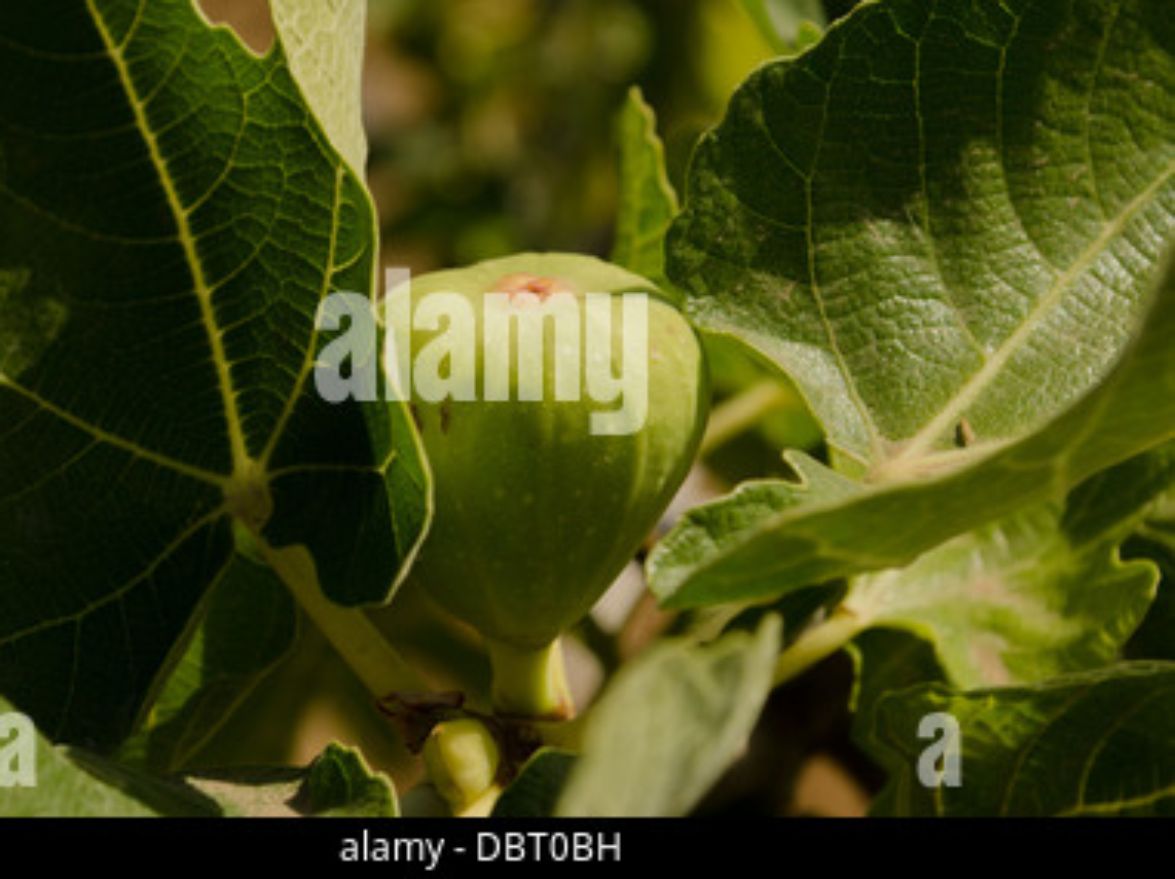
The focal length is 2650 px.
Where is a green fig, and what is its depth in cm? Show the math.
Position in the image: (541, 445)
Edge pixels: (522, 710), (559, 254)
Size in pixels = √((559 − 522)² + (710 − 254)²) = 457 px
Physical size ≈ 5.2 cm
Depth = focal length × physical size ÷ size in pixels = 2650 × 5.2 ÷ 457 = 30.2 cm
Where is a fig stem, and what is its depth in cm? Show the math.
Position in the image: (346, 627)
Edge pixels: (272, 550), (408, 692)
Size in pixels = √((408 − 272)² + (692 − 550)²) = 197 px
Physical size ≈ 2.4 cm
Depth = focal length × physical size ÷ size in pixels = 2650 × 2.4 ÷ 197 = 32.3 cm
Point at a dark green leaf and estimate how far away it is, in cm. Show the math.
Position in the image: (643, 192)
Edge pixels: (633, 87), (652, 282)
Size in pixels = √((652 − 633)² + (282 − 87)²) = 196 px
Physical size ≈ 2.7 cm
Depth = focal length × physical size ÷ size in pixels = 2650 × 2.7 ÷ 196 = 36.5 cm
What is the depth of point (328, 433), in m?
0.310
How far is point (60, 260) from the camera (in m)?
0.308
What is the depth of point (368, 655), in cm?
32.3
